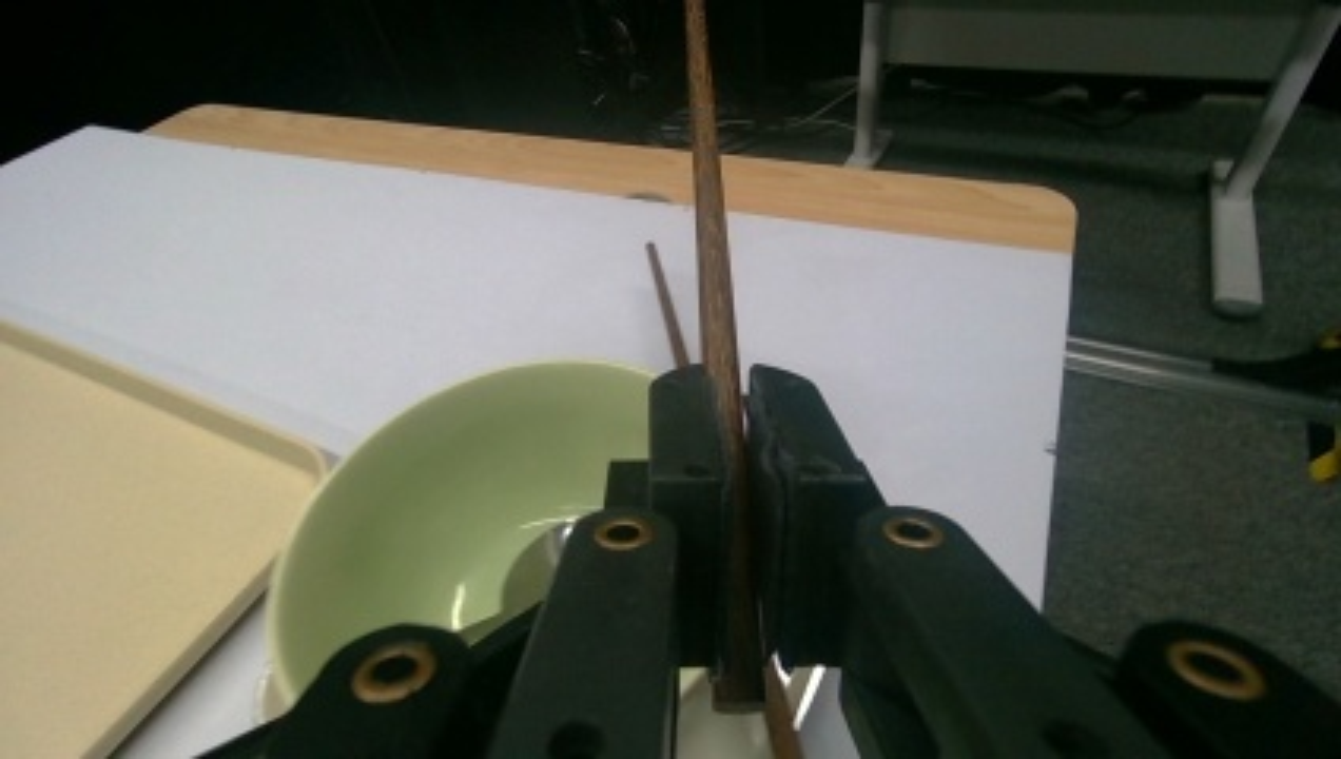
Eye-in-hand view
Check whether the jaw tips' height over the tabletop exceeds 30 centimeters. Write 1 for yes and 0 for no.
0
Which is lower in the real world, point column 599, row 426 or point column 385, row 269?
point column 385, row 269
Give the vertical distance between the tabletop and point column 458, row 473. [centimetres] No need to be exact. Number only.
5
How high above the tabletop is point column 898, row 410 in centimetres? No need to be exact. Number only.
0
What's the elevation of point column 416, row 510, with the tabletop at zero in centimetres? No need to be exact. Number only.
5
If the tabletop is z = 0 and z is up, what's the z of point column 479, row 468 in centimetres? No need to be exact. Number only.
4
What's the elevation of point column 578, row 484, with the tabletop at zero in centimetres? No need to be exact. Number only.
3
